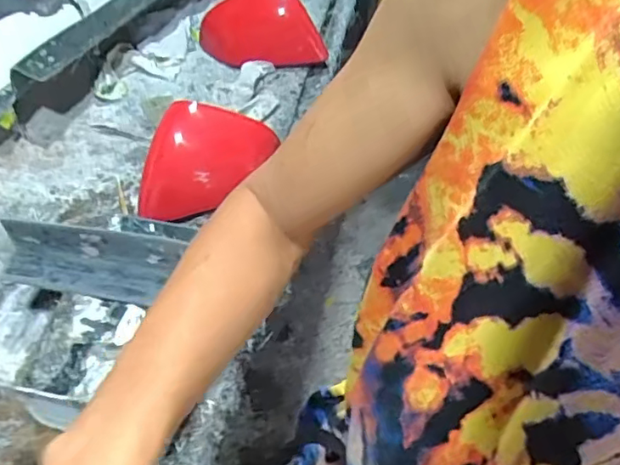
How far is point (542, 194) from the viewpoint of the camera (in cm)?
24.1

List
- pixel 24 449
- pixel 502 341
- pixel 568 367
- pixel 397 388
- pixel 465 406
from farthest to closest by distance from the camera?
pixel 24 449 > pixel 397 388 > pixel 465 406 > pixel 502 341 > pixel 568 367

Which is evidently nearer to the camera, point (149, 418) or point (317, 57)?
point (149, 418)

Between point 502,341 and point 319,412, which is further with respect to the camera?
point 319,412

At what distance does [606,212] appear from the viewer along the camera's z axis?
0.22 metres

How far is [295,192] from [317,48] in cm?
83.9

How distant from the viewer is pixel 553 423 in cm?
24.5

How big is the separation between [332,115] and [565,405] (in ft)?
0.62

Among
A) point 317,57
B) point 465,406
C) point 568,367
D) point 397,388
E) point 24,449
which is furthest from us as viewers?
point 317,57

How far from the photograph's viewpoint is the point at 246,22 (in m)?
1.03

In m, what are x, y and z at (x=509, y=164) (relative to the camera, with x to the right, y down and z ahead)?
(0.086, -0.030, 0.248)

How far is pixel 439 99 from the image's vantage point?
0.923ft

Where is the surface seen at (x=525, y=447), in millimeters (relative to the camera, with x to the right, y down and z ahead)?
(95, 94, 258)

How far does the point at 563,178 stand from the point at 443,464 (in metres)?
0.17

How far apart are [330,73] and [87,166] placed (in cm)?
46.5

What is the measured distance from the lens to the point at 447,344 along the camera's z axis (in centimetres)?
30.1

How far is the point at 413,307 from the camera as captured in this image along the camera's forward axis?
0.32m

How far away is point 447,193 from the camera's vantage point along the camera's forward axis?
0.29 m

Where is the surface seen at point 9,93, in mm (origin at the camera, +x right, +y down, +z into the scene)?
(-468, -216, 854)

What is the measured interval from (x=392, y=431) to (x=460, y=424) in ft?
0.21

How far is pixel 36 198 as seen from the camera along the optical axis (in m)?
0.85

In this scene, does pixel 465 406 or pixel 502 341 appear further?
pixel 465 406

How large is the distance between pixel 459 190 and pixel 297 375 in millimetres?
1238
